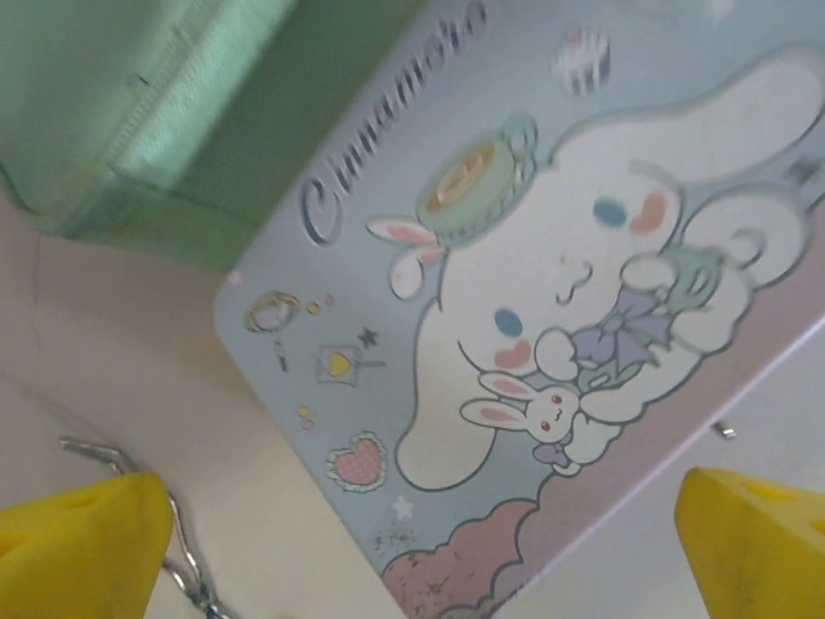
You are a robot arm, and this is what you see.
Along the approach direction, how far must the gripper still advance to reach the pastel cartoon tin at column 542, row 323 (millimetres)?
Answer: 39 millimetres
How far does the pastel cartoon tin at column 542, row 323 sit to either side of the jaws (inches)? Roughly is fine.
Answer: 1 inch to the right
